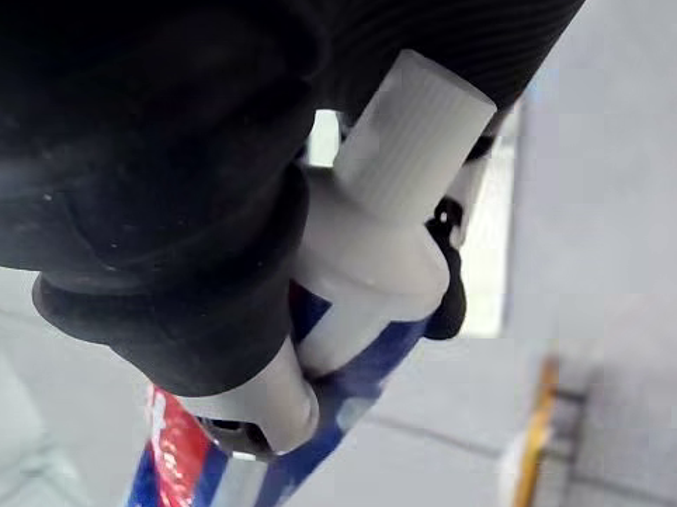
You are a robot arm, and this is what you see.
Input: In the real world, how wide is the white ribbed cap? [cm] Leave out the unit.
Output: 2.4
Input: What's the distance from my viewpoint to the white ribbed cap? [cm] Leave out the unit.
Output: 8.8
